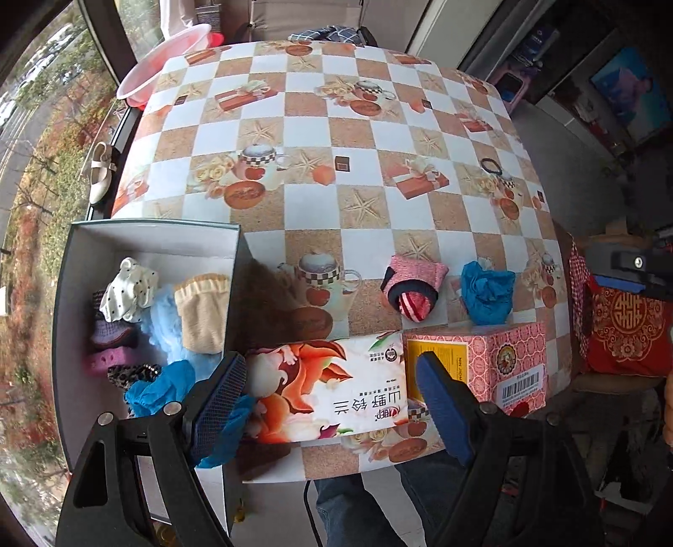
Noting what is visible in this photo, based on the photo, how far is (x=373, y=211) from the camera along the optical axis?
12.40 inches

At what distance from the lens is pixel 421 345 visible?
241 millimetres

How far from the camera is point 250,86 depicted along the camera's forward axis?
320 mm

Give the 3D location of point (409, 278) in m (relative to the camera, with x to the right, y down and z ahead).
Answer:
(0.085, -0.010, 0.267)

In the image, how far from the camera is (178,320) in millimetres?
229

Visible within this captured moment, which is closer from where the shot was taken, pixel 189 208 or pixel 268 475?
pixel 268 475

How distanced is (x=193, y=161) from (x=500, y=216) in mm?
481

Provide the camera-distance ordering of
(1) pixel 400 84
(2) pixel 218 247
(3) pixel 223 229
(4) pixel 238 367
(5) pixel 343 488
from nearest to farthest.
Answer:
1. (4) pixel 238 367
2. (3) pixel 223 229
3. (2) pixel 218 247
4. (1) pixel 400 84
5. (5) pixel 343 488

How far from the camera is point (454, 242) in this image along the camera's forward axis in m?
0.326

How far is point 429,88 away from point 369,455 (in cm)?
63.6

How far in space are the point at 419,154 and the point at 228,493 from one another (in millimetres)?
485

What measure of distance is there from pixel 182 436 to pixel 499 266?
416 millimetres

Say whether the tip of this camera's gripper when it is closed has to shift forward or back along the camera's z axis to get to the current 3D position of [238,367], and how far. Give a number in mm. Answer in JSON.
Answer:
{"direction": "back", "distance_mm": 27}

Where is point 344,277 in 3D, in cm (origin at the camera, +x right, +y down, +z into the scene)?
(1.6, -1.1, 29.6)

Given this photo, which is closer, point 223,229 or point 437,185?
point 223,229

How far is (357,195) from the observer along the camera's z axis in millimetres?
316

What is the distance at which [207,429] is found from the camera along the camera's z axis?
2.77 inches

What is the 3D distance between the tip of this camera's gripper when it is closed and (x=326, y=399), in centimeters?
9.9

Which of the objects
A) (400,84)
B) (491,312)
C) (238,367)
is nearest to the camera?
(238,367)

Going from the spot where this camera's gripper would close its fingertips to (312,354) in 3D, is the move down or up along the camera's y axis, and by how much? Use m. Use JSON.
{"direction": "down", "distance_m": 0.023}

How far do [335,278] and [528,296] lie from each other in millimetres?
329

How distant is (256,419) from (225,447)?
1.81 inches

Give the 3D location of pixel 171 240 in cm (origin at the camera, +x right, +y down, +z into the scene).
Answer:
(-16.1, -4.7, 22.5)

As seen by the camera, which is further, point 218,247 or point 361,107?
point 361,107

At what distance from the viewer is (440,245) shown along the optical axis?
321 mm

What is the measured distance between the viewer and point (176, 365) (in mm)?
180

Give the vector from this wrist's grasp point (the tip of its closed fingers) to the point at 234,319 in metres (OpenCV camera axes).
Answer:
(-0.078, -0.008, 0.070)
